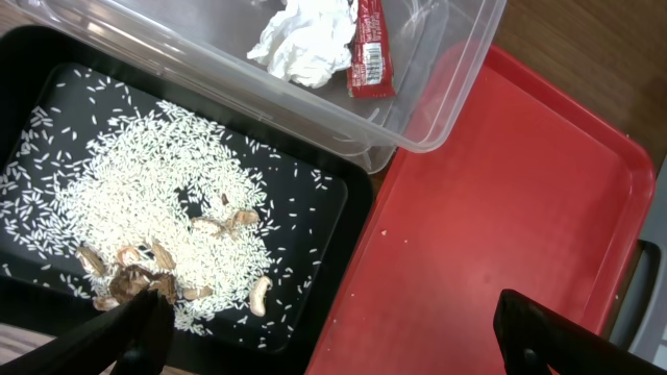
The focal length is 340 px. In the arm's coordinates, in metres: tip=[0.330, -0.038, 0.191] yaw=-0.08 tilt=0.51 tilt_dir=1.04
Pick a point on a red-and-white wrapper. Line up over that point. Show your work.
Red-and-white wrapper: pixel (371, 69)
Where the gripper would land: (276, 228)
Error right in the image ≈ 0.074 m
Error up in the image ≈ 0.134 m
Image right, in the arm's axes = (cos(yaw), sin(yaw)) = (cos(-0.08), sin(-0.08)) = (0.997, -0.080)
Image up, in the arm's axes = (-sin(yaw), cos(yaw)) = (0.080, 0.997)
Move = error right · image right + error up · image up = 0.074 · (0.997, -0.080) + 0.134 · (0.080, 0.997) = (0.084, 0.128) m
New position = tip + move = (0.330, -0.038) + (0.084, 0.128) = (0.414, 0.090) m
Distance to move = √(0.084² + 0.128²) = 0.153 m
Lined up before moving (within 0.02 m)? 0.153 ≥ 0.02, so no
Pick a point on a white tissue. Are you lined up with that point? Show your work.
White tissue: pixel (306, 36)
Where the gripper would land: (276, 228)
Error right in the image ≈ 0.018 m
Error up in the image ≈ 0.151 m
Image right, in the arm's axes = (cos(yaw), sin(yaw)) = (cos(-0.08), sin(-0.08)) = (0.997, -0.080)
Image up, in the arm's axes = (-sin(yaw), cos(yaw)) = (0.080, 0.997)
Move = error right · image right + error up · image up = 0.018 · (0.997, -0.080) + 0.151 · (0.080, 0.997) = (0.030, 0.149) m
New position = tip + move = (0.330, -0.038) + (0.030, 0.149) = (0.360, 0.111) m
Distance to move = √(0.030² + 0.149²) = 0.152 m
Lined up (within 0.02 m)? 0.152 ≥ 0.02, so no
